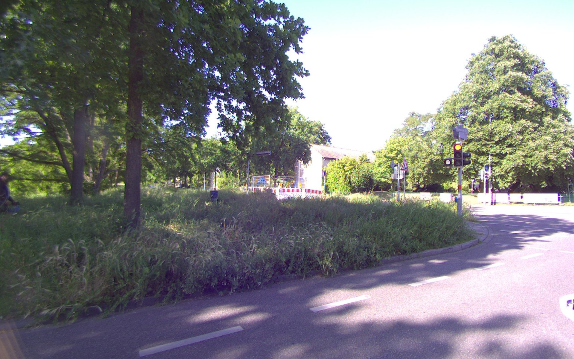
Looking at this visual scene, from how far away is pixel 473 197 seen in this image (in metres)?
31.4

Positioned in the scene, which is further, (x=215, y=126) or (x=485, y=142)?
(x=485, y=142)

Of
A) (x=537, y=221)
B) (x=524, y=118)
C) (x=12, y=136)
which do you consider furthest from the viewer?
(x=524, y=118)

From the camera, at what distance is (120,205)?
17.9 ft

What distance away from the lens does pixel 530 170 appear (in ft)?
85.2

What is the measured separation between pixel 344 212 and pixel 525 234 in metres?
5.98

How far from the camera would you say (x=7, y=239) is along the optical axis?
4.67 m

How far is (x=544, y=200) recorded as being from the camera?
26872 mm

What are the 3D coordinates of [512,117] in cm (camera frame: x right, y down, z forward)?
(2122, -583, 2793)

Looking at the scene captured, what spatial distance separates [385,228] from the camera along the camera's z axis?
6479 mm

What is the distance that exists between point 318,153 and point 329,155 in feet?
7.17

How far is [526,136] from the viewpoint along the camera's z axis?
26.8m

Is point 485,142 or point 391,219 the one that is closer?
point 391,219

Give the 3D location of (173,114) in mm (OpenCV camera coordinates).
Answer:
(-2970, -1651, 7537)

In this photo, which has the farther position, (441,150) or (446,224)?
(441,150)

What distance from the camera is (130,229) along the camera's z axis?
5.23 metres

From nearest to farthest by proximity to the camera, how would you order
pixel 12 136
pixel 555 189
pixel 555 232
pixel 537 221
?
1. pixel 555 232
2. pixel 537 221
3. pixel 12 136
4. pixel 555 189

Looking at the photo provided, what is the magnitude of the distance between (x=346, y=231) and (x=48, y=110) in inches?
834

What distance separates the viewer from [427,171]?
112 ft

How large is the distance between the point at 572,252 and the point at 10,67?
1061 centimetres

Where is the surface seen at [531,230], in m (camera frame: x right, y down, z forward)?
(8.39, 1.64, 10.19)

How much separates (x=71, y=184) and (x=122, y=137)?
28.6ft

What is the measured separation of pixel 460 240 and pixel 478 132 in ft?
83.1
